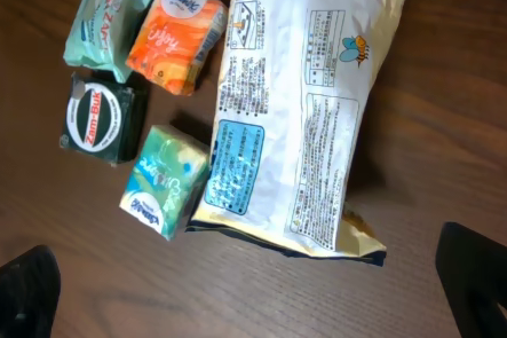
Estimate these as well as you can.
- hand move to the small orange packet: 1 in to the left / 1 in up / 8 in forward
